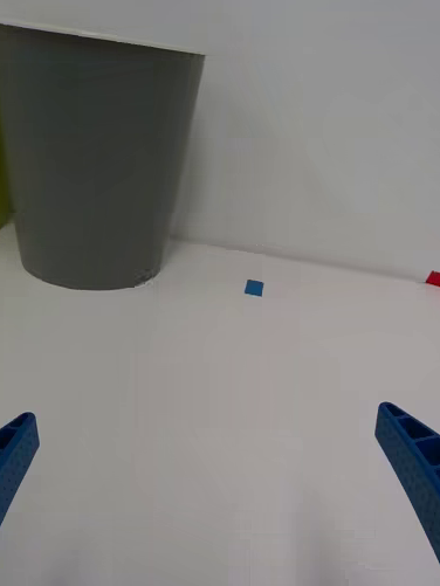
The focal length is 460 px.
[request] Along the viewing direction, how far away is the gray bin seen at (98, 164) (centimeters)? It may not be in the frame, in which case answer 'not visible'.
[reply] 39.2
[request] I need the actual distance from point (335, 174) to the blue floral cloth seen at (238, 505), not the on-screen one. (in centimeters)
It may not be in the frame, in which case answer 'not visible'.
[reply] not visible
